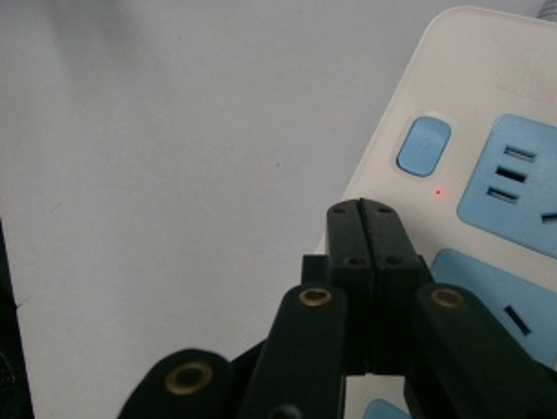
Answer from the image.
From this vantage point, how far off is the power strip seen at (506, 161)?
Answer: That's 4.2 inches.
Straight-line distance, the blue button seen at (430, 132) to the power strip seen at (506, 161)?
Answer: About 0.9 inches apart.
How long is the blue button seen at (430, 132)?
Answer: Around 0.7 inches, longest side.
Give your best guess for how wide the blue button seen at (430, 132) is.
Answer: My estimate is 0.4 inches.
